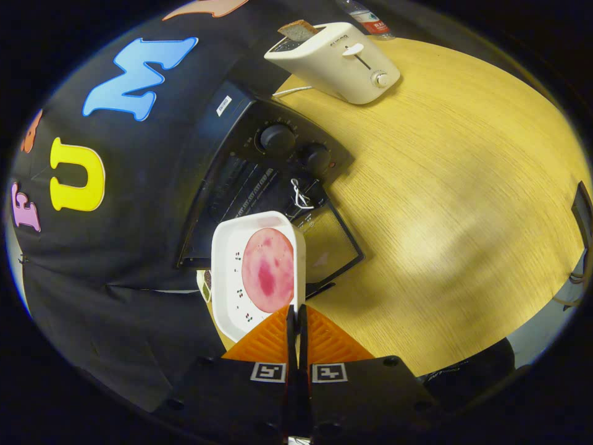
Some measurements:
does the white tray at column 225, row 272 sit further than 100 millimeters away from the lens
Yes
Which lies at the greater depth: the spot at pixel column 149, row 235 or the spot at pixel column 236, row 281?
The spot at pixel column 149, row 235
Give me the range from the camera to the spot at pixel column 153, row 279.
701 millimeters
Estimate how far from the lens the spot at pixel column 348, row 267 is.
252 millimeters
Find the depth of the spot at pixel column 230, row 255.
223 millimeters
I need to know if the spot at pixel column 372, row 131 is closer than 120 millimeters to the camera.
No
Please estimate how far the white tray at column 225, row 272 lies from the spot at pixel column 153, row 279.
783 millimeters
